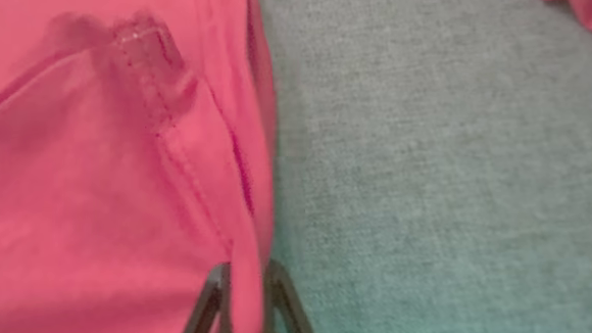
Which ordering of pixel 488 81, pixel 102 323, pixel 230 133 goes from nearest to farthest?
pixel 102 323
pixel 230 133
pixel 488 81

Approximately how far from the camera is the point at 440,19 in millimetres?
154

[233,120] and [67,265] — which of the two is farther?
[233,120]

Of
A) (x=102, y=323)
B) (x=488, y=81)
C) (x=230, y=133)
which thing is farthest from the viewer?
(x=488, y=81)

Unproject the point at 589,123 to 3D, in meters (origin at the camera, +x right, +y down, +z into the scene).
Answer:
(0.071, -0.010, 0.133)

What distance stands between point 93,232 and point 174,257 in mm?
20

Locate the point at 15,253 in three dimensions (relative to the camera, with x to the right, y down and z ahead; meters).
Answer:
(-0.063, 0.019, 0.105)

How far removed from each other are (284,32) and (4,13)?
95 millimetres

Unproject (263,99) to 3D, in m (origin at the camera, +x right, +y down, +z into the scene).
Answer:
(-0.008, -0.017, 0.132)

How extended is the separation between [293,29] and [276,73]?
18mm

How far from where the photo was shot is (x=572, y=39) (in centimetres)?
14.8

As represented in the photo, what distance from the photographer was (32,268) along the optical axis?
10.2cm

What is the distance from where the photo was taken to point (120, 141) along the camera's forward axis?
11.3 cm

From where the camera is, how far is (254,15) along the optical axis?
0.152m

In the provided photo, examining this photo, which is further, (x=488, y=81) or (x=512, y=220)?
(x=488, y=81)

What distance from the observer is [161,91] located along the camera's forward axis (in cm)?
12.3

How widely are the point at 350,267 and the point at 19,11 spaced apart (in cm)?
13.7

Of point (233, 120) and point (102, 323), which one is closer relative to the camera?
point (102, 323)

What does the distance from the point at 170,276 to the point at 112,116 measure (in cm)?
4.0

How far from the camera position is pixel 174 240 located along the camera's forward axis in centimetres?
10.5

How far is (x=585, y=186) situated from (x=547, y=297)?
30 millimetres

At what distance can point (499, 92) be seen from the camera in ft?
0.455

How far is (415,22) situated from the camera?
15.4 centimetres
